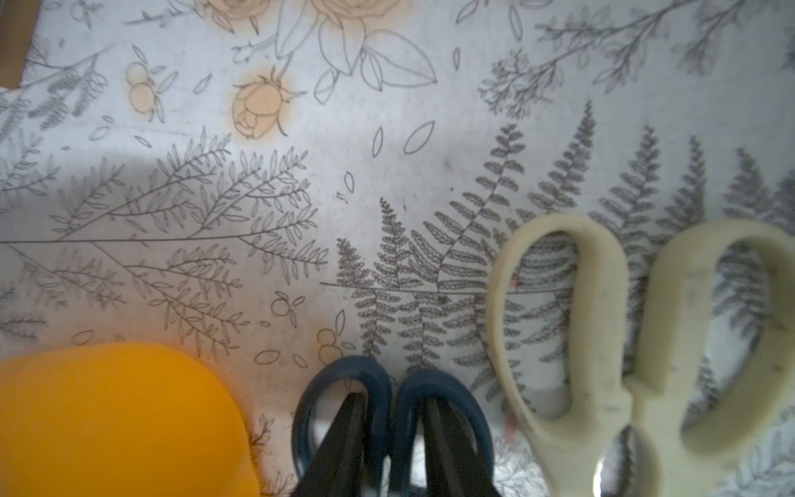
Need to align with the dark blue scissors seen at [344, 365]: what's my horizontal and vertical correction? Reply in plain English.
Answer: The offset is 0.017 m left and 0.013 m up.
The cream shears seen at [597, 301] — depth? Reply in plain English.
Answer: 0.080 m.
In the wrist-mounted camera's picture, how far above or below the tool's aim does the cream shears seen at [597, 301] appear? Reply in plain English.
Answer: Moving 0.039 m up aligns it.
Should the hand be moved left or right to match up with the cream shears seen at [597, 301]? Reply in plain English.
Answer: Right, I think.
